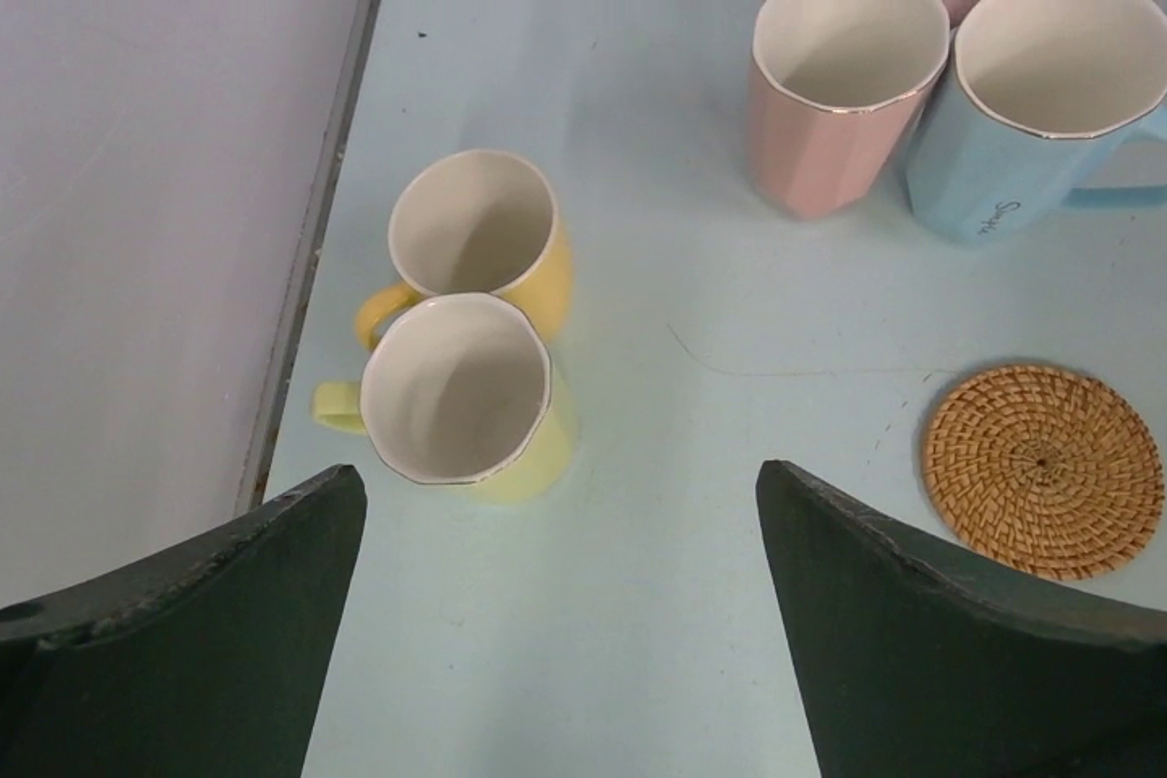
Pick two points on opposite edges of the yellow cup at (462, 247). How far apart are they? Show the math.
True span ≈ 8.3 cm
Endpoints: (389, 251), (567, 242)
Span in pixels = √((567 − 389)² + (251 − 242)²) = 178 px
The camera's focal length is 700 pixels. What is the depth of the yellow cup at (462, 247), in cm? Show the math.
Distance from the camera = focal length × true span ÷ span in pixels = 700 × 8.3 ÷ 178 = 32.6 cm
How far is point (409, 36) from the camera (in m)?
0.50
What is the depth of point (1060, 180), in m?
0.30
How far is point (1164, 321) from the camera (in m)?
0.35
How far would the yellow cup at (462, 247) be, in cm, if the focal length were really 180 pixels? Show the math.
Distance from the camera = focal length × true span ÷ span in pixels = 180 × 8.3 ÷ 178 = 8.4 cm
